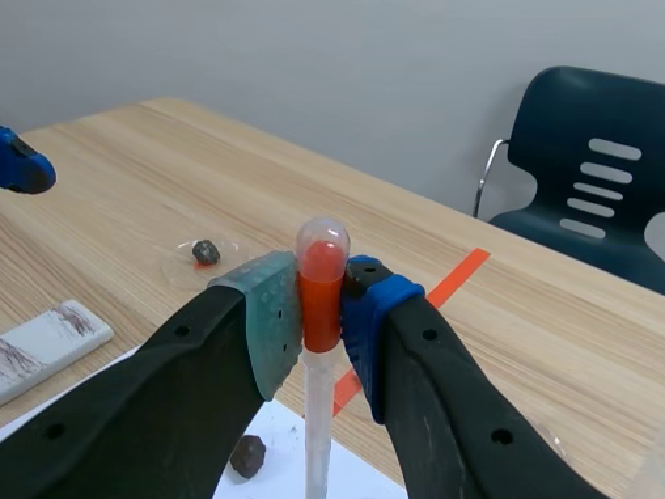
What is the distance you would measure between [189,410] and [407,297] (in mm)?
44

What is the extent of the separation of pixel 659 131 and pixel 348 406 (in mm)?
954

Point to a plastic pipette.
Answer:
(317, 448)

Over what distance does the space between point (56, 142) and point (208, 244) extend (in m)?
0.38

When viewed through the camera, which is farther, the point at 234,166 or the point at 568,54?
the point at 568,54

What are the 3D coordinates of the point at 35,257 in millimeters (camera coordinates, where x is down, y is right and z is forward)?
(9, -314, 563)

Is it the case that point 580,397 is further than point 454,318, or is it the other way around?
point 454,318

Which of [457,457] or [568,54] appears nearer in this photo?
[457,457]

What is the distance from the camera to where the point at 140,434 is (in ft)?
0.23

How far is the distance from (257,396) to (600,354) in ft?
1.56

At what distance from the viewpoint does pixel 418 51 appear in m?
1.10

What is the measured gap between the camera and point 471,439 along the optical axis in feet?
0.20

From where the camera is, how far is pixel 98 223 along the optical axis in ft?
2.04

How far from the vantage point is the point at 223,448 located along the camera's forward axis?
0.301 feet

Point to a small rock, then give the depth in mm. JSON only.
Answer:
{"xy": [203, 252], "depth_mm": 558}

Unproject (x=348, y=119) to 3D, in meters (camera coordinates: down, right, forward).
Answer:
(-0.303, 0.039, 1.209)

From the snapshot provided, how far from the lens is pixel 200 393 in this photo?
0.08 metres

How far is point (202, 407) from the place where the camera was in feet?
0.28

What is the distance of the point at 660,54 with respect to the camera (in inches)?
42.03
